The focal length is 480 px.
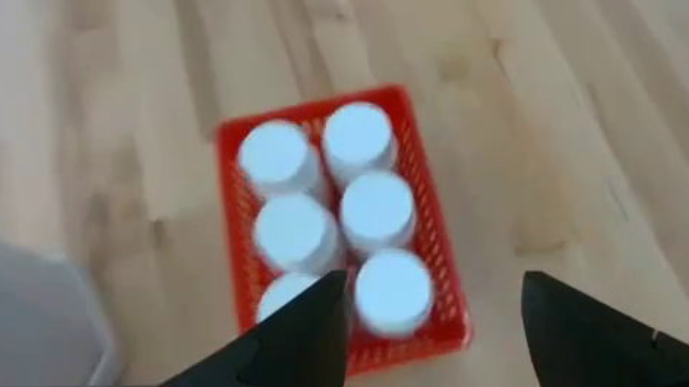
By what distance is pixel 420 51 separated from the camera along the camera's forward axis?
348 mm

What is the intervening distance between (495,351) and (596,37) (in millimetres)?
240

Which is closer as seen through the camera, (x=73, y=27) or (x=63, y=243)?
(x=63, y=243)

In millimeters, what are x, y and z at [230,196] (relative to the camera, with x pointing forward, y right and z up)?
(262, -60, -2)

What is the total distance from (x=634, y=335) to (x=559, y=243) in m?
0.237

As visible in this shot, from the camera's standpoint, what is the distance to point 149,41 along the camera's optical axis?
380mm

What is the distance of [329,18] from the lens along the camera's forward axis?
368mm

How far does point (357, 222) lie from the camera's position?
233 millimetres

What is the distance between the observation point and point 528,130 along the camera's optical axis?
1.037 feet

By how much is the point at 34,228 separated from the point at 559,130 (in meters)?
0.360

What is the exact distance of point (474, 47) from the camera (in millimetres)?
344

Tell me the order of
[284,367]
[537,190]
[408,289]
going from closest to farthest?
[284,367], [408,289], [537,190]

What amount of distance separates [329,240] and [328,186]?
46 mm

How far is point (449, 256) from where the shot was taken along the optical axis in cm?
23.3

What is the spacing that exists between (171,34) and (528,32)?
10.64 inches

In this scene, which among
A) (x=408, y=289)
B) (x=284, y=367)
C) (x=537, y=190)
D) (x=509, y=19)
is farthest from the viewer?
(x=509, y=19)

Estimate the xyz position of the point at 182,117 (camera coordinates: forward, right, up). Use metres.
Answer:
(0.353, -0.114, 0.054)

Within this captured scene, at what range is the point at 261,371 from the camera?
62mm

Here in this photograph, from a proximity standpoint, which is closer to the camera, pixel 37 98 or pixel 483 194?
pixel 483 194

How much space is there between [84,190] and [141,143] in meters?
0.049

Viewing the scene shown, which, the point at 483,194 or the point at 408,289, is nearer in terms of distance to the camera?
the point at 408,289

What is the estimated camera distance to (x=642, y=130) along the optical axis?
305mm

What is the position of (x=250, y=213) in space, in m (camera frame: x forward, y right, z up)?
(0.260, -0.049, -0.011)
